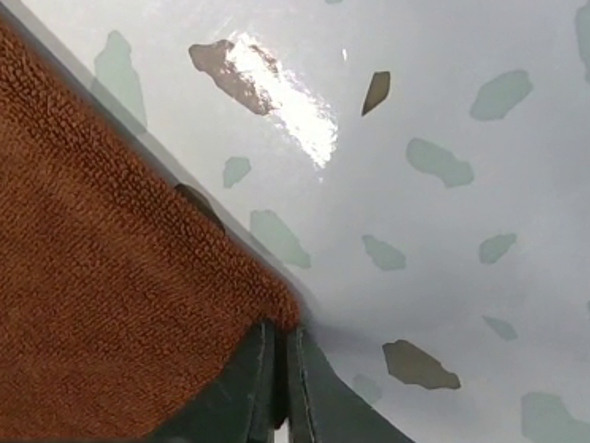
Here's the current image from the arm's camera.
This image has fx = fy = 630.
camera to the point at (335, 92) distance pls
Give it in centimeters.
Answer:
I'd estimate 12.3 centimeters.
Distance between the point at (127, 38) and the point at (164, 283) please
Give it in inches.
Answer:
About 2.2 inches.
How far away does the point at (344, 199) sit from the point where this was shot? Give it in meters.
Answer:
The camera is 0.131 meters from the point at (344, 199).
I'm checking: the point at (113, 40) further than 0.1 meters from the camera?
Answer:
yes
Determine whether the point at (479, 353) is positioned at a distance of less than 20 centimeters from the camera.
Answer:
yes
